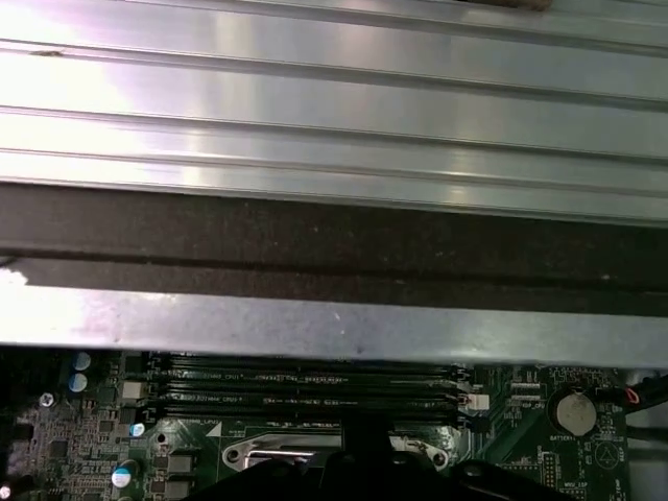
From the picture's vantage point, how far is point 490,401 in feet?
0.65

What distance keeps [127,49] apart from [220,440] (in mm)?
218

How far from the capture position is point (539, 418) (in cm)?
19.9

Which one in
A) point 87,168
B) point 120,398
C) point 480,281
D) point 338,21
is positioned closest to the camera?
point 480,281

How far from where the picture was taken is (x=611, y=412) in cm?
20.3

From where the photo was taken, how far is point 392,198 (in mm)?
236

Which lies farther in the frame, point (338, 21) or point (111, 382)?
point (338, 21)

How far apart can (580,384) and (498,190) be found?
113 millimetres

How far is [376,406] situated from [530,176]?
164 mm

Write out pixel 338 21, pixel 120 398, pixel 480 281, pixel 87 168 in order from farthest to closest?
pixel 338 21, pixel 87 168, pixel 120 398, pixel 480 281

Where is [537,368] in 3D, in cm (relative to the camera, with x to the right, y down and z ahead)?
(10.0, 5.6, 20.3)

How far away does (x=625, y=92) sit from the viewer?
261 mm

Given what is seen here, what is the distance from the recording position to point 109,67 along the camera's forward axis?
0.23m

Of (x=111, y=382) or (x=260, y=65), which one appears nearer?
(x=111, y=382)

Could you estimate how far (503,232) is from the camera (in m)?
0.05

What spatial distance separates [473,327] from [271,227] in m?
0.03

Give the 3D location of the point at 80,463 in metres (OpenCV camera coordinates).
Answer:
(-0.110, 0.090, 0.177)

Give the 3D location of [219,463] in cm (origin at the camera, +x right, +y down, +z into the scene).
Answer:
(-5.1, 9.2, 18.2)

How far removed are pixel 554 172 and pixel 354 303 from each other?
0.24 m

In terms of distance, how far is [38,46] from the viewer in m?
0.23

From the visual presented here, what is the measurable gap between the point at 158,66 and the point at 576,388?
0.929 feet

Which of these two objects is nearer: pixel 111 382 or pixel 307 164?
pixel 111 382

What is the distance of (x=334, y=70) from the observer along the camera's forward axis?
0.24 m
